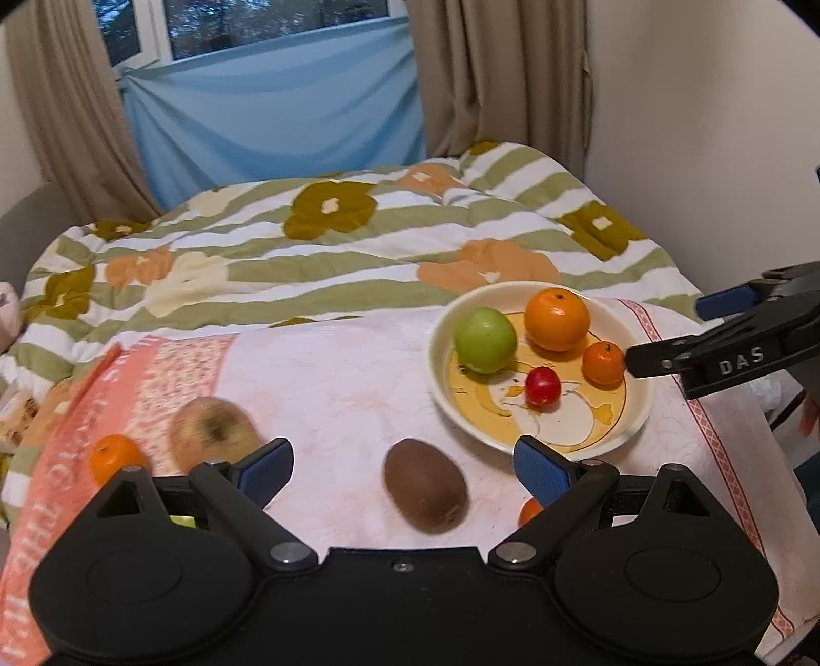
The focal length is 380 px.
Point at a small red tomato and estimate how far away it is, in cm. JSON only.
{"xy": [542, 387], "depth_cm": 28.4}
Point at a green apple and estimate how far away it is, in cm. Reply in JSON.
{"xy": [485, 334], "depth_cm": 29.9}
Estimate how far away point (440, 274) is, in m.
0.742
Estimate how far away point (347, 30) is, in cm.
99.4
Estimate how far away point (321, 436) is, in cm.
30.2
